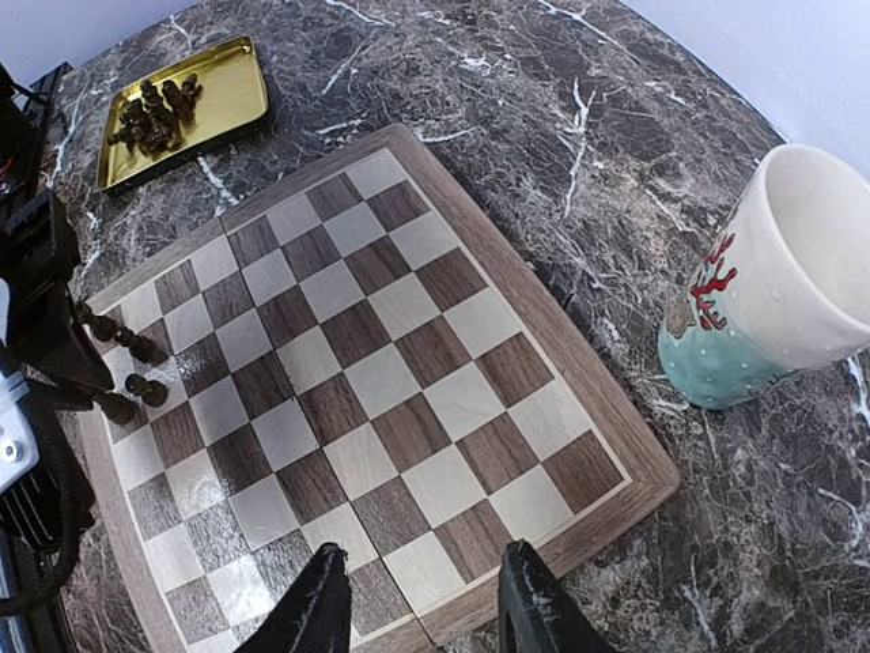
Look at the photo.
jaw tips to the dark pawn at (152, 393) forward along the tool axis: 12.9 cm
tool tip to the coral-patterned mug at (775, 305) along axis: 7.1 cm
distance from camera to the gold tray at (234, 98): 38.4 cm
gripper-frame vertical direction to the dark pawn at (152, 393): Down
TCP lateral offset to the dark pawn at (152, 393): Left 15.2 cm
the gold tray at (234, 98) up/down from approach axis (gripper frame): Up 11.9 cm
